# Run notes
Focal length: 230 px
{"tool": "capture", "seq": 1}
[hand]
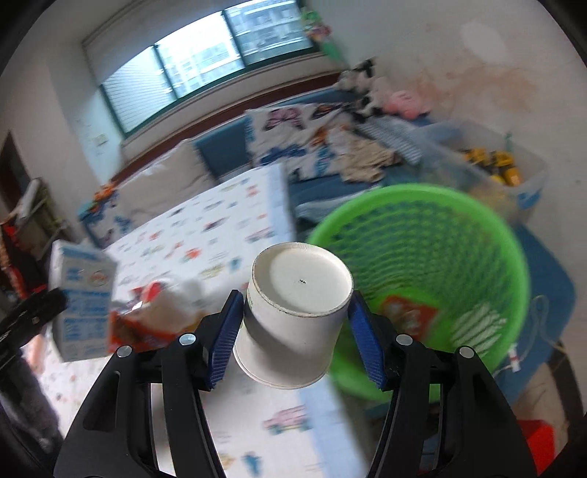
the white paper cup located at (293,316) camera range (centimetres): 9.3
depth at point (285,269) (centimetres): 11.4
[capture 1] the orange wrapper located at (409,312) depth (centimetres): 33.3
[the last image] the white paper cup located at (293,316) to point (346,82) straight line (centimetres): 137.4
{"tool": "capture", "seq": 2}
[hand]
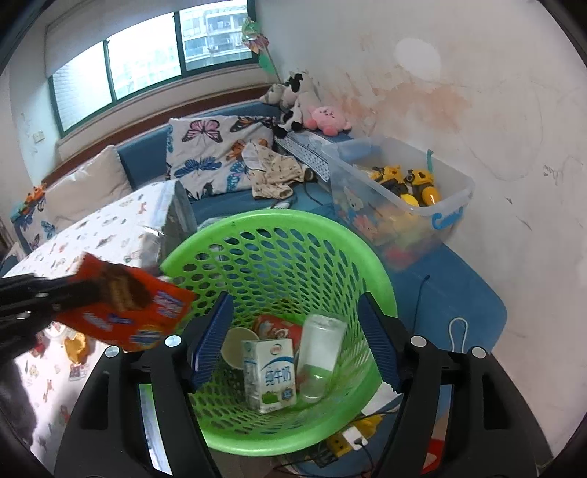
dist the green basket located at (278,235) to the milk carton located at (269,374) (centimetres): 19.0
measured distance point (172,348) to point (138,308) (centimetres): 10.4
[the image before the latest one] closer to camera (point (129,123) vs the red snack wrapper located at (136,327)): red snack wrapper located at (136,327)
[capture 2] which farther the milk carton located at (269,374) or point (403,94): point (403,94)
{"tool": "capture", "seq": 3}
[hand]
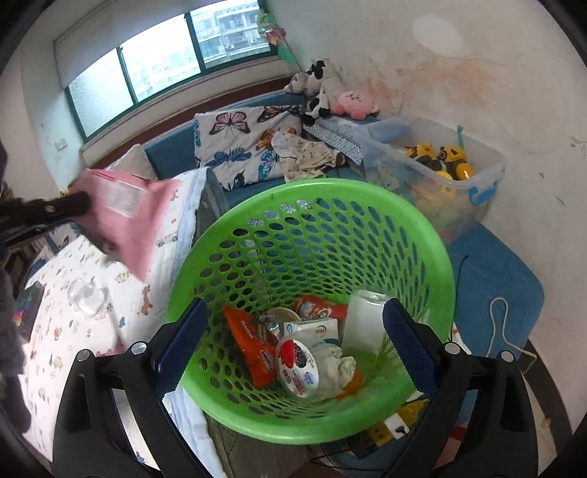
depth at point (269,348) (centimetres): 26.0
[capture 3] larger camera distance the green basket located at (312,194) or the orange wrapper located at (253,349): green basket
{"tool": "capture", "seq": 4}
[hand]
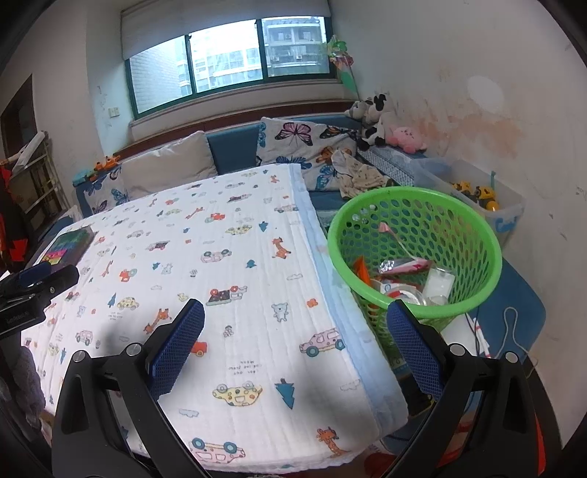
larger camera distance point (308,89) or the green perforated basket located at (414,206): point (308,89)
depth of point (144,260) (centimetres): 36.1
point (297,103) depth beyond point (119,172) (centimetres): 48.1
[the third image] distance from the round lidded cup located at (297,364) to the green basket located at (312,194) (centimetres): 20.4
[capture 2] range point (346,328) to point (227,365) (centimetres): 19.4
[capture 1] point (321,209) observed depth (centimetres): 88.3
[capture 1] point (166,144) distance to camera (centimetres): 135.4
